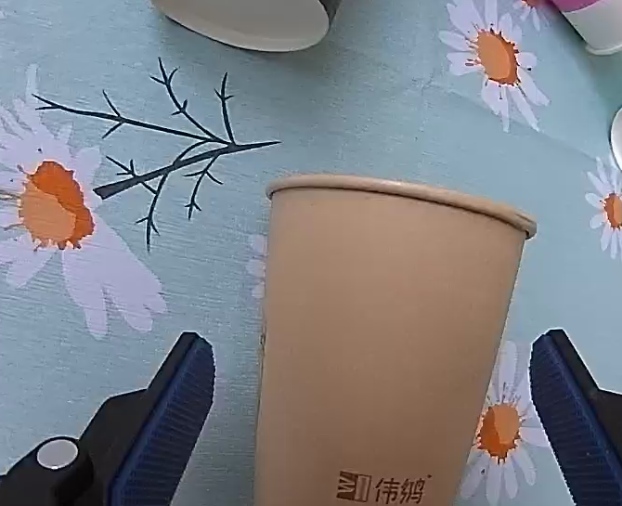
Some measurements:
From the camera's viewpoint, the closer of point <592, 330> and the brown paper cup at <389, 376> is the brown paper cup at <389, 376>.
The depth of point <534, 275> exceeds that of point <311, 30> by 8.2 centimeters.
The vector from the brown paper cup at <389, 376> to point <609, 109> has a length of 23.9 centimeters.
